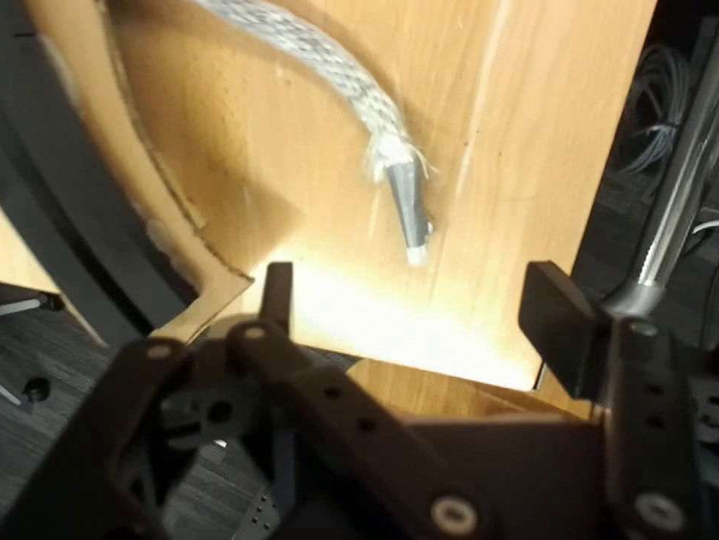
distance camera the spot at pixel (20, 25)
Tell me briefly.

0.292m or so.

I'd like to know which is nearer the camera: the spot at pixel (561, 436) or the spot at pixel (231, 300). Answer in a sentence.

That would be the spot at pixel (561, 436).

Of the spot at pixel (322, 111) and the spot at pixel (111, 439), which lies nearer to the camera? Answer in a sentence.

That would be the spot at pixel (111, 439).

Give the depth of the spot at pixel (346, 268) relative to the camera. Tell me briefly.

Roughly 0.359m from the viewpoint.

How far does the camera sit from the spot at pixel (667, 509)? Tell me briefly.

Approximately 0.070m.

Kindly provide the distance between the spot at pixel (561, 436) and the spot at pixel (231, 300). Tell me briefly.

Somewhere around 0.289m.

